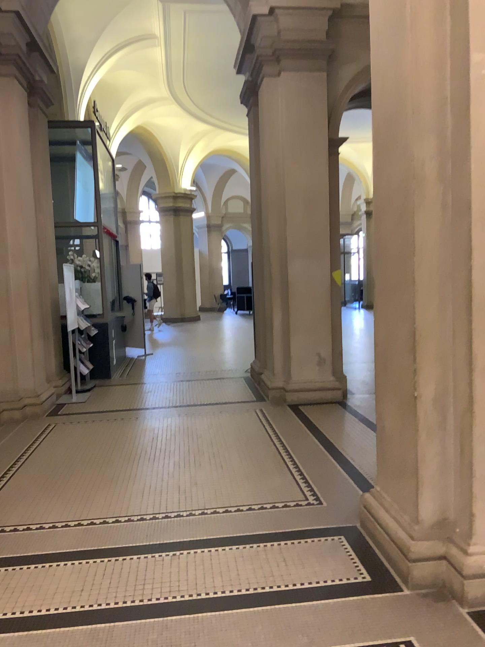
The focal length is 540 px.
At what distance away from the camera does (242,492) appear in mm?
3787

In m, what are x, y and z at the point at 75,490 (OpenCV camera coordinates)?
(-1.22, 1.28, 3.94)

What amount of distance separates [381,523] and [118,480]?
2060 mm

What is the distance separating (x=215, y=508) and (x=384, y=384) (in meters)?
1.46

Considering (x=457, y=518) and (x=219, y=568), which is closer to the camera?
(x=457, y=518)

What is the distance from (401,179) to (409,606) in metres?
2.01

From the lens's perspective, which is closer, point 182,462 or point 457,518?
point 457,518

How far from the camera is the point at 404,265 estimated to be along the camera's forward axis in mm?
2713

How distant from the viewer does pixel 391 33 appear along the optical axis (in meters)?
2.74

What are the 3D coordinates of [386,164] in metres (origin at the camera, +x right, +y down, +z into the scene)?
(0.74, -0.78, 2.76)

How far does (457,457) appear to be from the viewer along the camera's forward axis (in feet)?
8.66

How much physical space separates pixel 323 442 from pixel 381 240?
2497 mm

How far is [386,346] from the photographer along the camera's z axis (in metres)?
2.85

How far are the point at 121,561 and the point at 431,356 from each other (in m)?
1.99

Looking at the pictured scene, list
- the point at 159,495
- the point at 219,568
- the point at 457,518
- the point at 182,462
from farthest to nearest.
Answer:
the point at 182,462 → the point at 159,495 → the point at 219,568 → the point at 457,518

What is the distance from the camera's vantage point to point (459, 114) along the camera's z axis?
247cm

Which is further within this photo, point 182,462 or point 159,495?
point 182,462

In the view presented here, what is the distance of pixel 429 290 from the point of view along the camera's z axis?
265 centimetres

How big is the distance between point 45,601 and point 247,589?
38.4 inches

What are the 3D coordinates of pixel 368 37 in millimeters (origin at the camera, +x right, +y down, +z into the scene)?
(692, -1513, 2920)

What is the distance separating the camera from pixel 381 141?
2842mm

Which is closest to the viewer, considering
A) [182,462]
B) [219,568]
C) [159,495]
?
[219,568]

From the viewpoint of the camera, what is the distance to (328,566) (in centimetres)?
281
